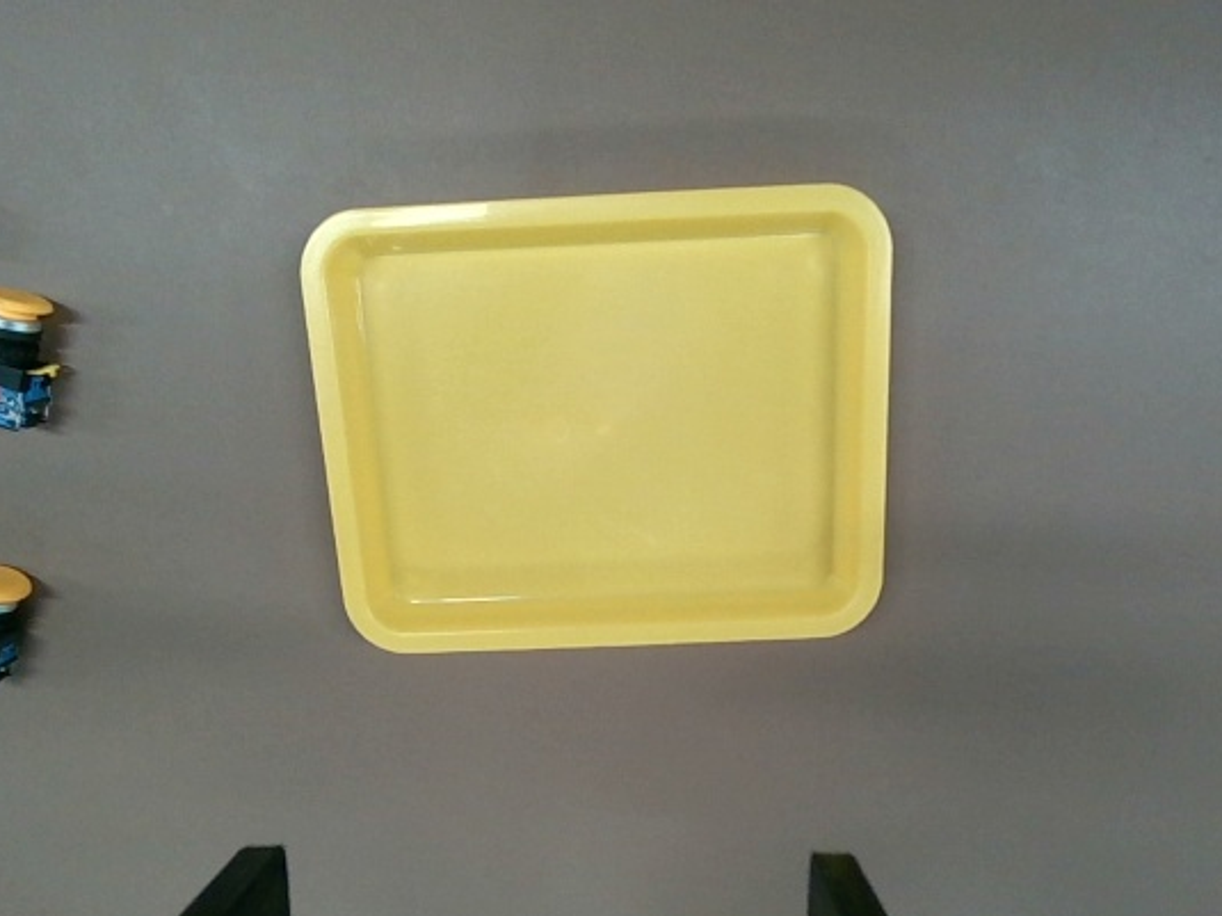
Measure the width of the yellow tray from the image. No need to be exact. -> 33 centimetres.
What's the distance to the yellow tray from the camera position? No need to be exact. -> 54 centimetres.
